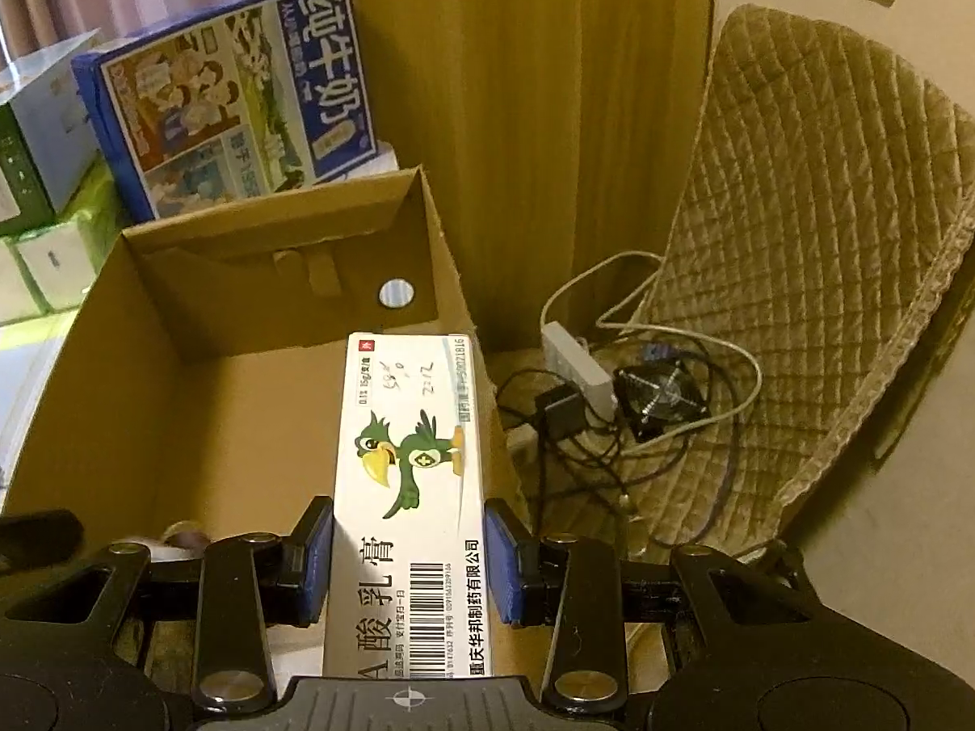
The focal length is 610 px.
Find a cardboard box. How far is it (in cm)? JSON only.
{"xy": [241, 97], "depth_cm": 52.1}
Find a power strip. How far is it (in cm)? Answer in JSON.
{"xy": [569, 359], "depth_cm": 74.9}
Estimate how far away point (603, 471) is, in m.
0.721
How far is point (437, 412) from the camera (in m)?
0.153
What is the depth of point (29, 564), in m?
0.153
